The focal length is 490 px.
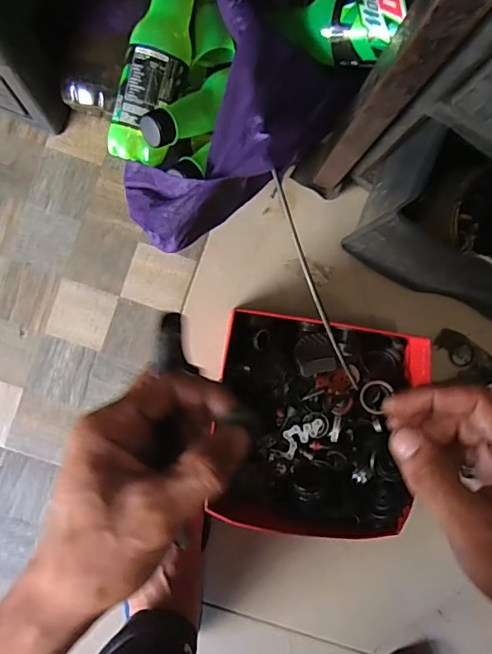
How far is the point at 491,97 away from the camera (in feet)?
1.018

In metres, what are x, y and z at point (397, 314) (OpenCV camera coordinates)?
(0.172, -0.014, 0.555)

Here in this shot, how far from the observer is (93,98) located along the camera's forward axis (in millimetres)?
468

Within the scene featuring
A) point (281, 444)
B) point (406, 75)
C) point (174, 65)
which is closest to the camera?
point (406, 75)

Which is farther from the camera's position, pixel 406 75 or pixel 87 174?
pixel 87 174

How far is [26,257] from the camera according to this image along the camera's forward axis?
1.766 ft

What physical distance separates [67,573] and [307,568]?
1.352 ft

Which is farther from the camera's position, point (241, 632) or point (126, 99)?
point (241, 632)

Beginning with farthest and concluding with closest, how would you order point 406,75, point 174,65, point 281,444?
point 281,444
point 174,65
point 406,75

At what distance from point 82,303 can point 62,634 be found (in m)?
0.371

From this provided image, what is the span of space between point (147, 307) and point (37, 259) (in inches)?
5.12

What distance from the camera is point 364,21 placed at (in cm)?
38.3

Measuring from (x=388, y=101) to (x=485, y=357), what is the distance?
0.345m

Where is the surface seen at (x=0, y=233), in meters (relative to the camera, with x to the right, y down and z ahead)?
(-0.269, -0.103, 0.537)

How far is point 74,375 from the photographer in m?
0.544

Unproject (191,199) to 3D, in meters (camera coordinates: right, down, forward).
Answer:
(-0.044, -0.102, 0.390)

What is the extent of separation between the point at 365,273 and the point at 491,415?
321 mm

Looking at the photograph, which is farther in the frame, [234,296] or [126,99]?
[234,296]

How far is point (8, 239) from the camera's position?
538 millimetres

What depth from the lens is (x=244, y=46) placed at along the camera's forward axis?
38.3 centimetres

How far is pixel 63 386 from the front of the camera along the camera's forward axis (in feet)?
1.783

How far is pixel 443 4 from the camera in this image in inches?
9.45

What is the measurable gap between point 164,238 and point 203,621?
17.06 inches
